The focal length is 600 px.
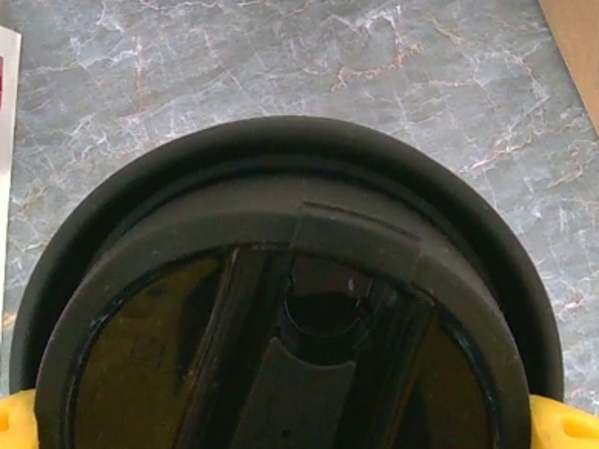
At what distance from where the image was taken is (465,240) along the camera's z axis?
9.5cm

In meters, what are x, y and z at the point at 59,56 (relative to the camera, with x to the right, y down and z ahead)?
(-0.129, -0.090, 0.317)

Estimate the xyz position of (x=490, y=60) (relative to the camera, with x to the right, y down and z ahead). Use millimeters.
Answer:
(98, -84, 307)

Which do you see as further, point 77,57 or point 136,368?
point 77,57

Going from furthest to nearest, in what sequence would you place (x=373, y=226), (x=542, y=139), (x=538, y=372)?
(x=542, y=139) > (x=538, y=372) > (x=373, y=226)

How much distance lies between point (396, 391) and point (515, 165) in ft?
0.84

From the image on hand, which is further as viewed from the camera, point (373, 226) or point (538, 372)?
point (538, 372)

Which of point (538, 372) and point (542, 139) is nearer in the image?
point (538, 372)

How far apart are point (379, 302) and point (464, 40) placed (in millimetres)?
261

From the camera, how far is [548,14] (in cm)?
29.7

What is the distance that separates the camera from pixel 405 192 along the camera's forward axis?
0.303ft

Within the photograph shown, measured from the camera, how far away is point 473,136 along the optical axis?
0.31m

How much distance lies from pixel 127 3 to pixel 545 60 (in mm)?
220

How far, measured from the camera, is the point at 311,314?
0.267 feet

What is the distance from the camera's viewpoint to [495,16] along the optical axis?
305 millimetres

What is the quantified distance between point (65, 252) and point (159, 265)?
0.03m

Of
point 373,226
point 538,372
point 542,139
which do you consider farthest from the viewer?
point 542,139

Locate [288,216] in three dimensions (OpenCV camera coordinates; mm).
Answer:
(-1, -1, 76)

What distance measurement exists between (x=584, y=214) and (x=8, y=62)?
0.31 metres

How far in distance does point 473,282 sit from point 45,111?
297 millimetres

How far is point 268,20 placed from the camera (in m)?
0.31

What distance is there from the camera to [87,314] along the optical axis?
7.8cm

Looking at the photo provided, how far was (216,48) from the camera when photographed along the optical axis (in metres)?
0.31
